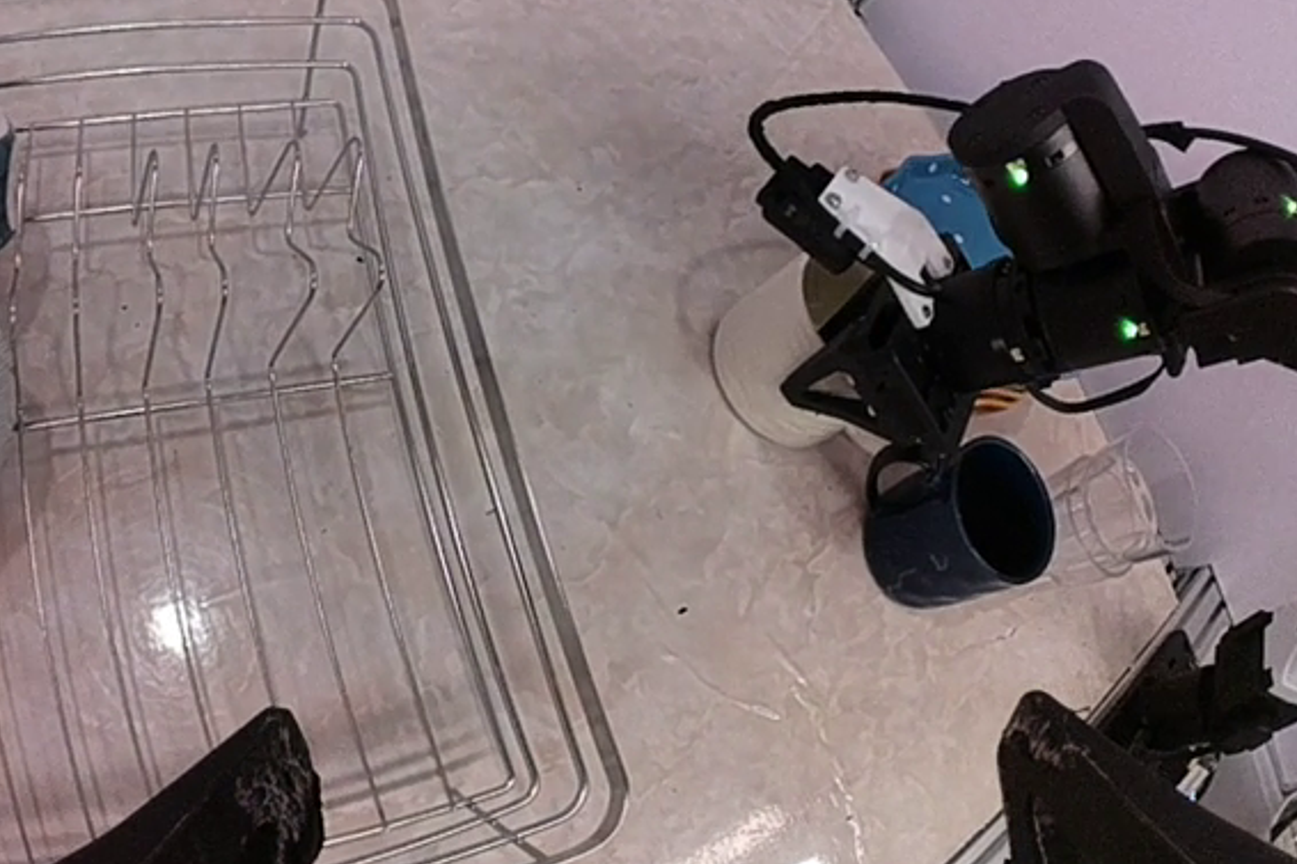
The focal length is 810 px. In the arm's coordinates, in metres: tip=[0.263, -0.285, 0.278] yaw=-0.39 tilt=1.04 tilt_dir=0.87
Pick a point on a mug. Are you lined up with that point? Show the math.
Mug: at (959, 530)
Going straight down, the gripper lands at: (369, 754)
Gap right in the picture ≈ 0.278 m
Gap up in the picture ≈ 0.110 m
Picture right, in the arm's axes = (cos(yaw), sin(yaw)) = (cos(-0.39), sin(-0.39)) = (0.925, -0.380)
Picture up, in the arm's axes = (-sin(yaw), cos(yaw)) = (0.380, 0.925)
Move = gap right × picture right + gap up × picture up = 0.278 × (0.925, -0.380) + 0.110 × (0.380, 0.925) = (0.299, -0.004) m
Goal = tip + move = (0.263, -0.285) + (0.299, -0.004) = (0.562, -0.289) m
Distance to move = √(0.299² + (-0.004)²) = 0.299 m
Lined up (within 0.02 m)? 0.299 ≥ 0.02, so no
